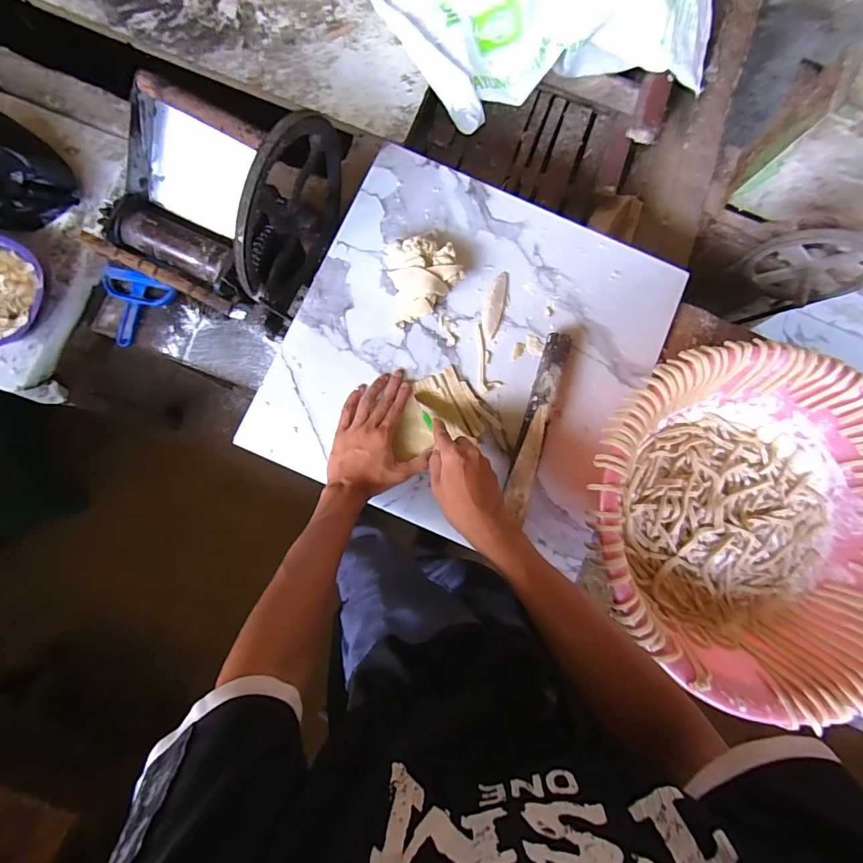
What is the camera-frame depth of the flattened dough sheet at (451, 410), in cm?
58.9
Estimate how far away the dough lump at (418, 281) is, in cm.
59.5
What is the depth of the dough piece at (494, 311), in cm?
61.2
